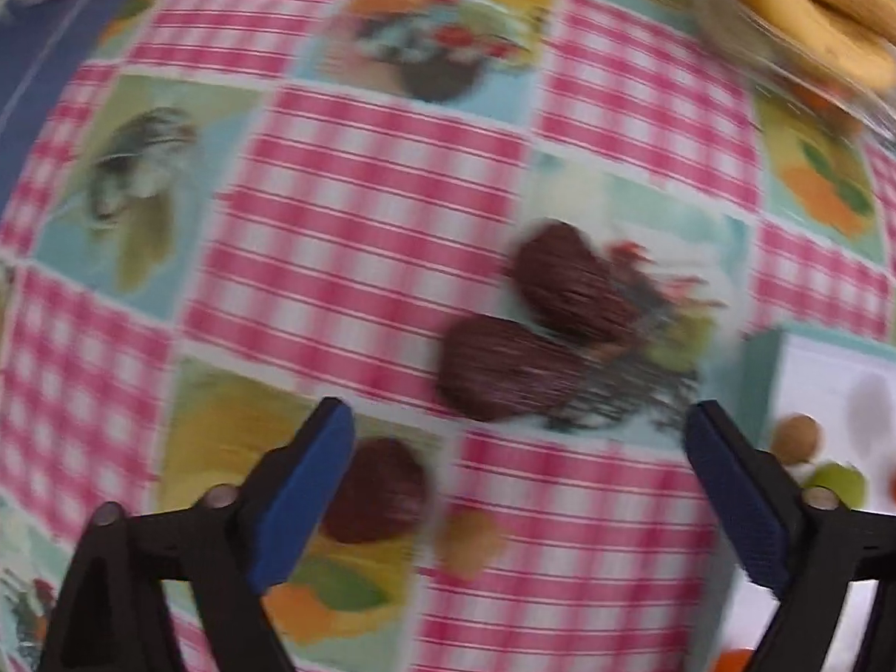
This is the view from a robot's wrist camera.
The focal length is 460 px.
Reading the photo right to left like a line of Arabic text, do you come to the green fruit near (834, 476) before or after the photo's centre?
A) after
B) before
B
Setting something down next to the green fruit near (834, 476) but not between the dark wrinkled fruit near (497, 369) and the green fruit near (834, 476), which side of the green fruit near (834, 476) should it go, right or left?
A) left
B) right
B
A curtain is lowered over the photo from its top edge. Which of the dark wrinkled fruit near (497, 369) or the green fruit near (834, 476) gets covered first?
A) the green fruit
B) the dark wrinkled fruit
B
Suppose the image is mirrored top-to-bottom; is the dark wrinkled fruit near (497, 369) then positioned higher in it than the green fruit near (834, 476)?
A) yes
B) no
B
